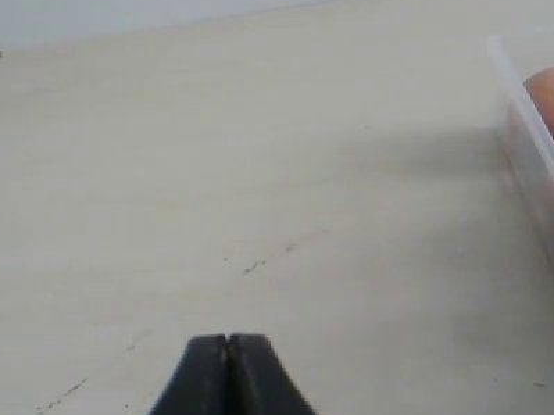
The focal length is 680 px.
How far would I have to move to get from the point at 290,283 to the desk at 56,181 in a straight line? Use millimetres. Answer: 198
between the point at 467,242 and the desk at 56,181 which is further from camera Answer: desk at 56,181
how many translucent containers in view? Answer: One, cut off by the right edge
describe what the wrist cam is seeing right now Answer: The view looks down on a pale, mostly bare surface with some dark scuff marks on it. Dark gripper fingertips show at the bottom edge. At the right edge, a translucent container is partly in view with something orange-brown and rounded in it.
